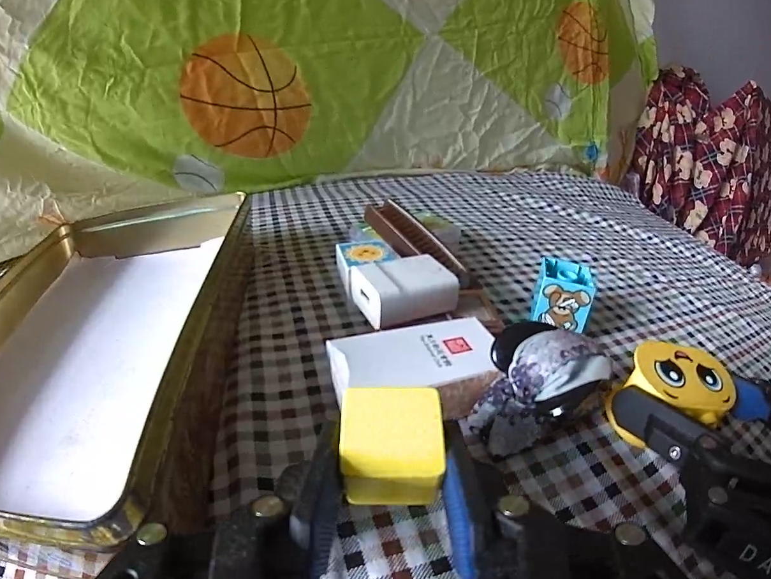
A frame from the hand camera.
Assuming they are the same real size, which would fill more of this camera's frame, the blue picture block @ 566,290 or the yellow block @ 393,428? the yellow block
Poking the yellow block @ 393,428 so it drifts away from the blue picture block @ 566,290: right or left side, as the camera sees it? right
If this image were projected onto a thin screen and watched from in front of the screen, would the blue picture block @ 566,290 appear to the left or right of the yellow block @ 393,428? right
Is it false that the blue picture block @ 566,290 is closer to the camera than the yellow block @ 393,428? yes
